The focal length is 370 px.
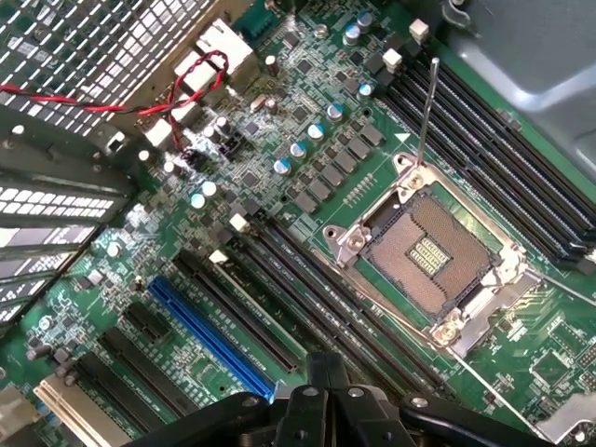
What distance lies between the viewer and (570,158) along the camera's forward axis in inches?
7.78

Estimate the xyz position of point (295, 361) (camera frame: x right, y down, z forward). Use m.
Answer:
(-0.001, 0.075, 0.204)

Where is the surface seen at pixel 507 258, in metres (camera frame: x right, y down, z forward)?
(0.116, 0.017, 0.201)

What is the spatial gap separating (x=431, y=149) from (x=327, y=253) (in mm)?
82

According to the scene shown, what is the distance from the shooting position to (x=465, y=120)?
0.197 m

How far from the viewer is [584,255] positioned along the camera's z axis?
0.615 feet

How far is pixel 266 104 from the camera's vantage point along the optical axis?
0.642 feet

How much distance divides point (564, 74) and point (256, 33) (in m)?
0.153

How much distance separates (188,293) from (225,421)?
0.420 feet

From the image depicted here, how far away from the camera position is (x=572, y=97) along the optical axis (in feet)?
0.555

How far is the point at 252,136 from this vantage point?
0.207m

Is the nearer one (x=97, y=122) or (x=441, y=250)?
(x=97, y=122)

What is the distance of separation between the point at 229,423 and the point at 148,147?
0.536ft

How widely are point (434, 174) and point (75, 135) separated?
0.181 meters

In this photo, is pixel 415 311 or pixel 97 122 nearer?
pixel 97 122

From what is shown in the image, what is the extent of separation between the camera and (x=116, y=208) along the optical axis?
204mm

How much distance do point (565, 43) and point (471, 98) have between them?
50mm

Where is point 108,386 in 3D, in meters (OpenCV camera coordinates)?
(-0.104, 0.087, 0.201)

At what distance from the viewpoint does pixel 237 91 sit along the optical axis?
206mm

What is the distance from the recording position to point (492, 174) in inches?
7.73

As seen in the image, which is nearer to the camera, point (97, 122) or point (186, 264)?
point (97, 122)
